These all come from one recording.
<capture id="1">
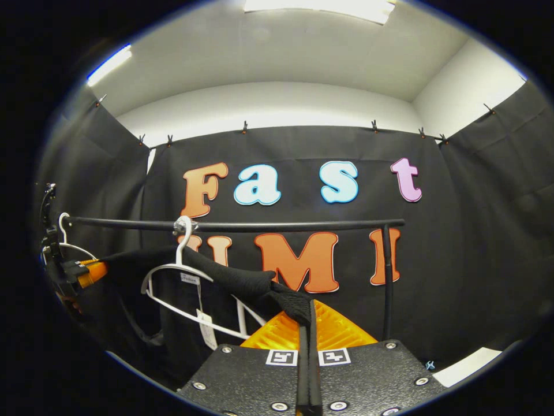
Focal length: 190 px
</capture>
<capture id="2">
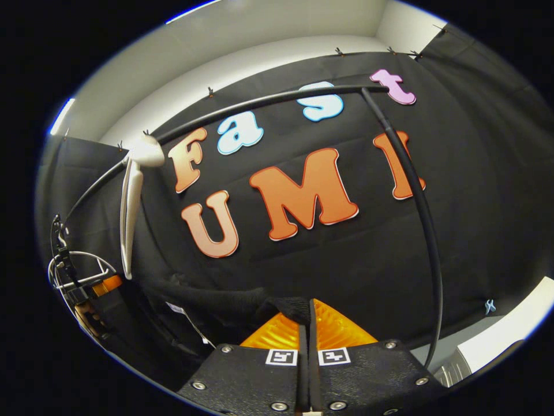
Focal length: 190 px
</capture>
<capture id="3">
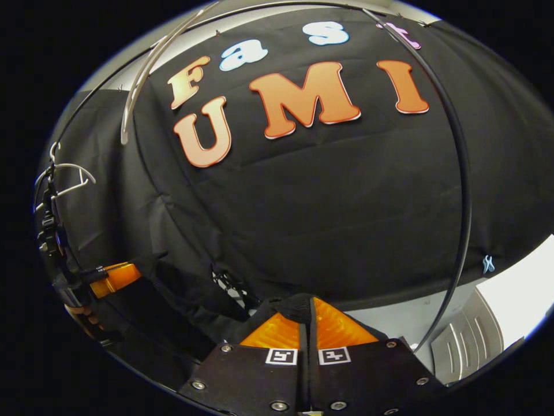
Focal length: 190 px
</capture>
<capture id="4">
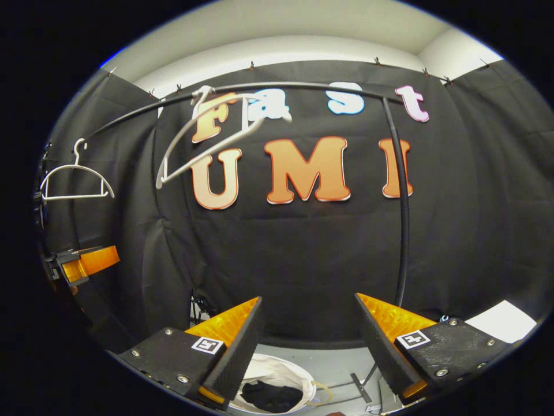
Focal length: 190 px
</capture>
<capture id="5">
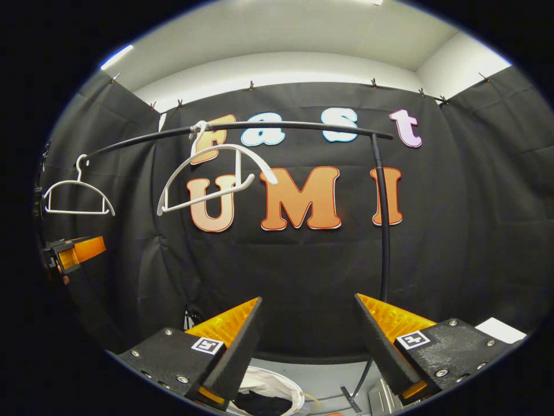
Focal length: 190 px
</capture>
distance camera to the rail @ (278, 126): 14.6 inches.
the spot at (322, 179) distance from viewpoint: 32.5 inches.
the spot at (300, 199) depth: 32.7 inches.
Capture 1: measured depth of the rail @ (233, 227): 12.7 inches.
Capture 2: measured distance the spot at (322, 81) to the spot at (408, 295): 49.5 inches.
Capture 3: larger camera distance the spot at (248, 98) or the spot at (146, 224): The spot at (146, 224).
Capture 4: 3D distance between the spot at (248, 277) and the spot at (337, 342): 30.5 inches.
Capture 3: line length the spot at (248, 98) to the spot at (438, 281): 58.6 inches.
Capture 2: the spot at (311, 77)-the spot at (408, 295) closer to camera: The spot at (408, 295).
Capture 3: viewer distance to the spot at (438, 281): 27.9 inches.
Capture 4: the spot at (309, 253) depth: 31.8 inches.
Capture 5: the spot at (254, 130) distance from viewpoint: 38.1 inches.
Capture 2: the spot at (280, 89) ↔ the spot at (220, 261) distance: 40.3 inches.
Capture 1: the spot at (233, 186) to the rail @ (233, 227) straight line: 27.5 inches.
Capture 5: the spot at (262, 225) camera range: 33.5 inches.
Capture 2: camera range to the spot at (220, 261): 31.7 inches.
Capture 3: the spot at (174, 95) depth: 27.3 inches.
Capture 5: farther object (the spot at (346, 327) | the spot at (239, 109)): The spot at (239, 109).
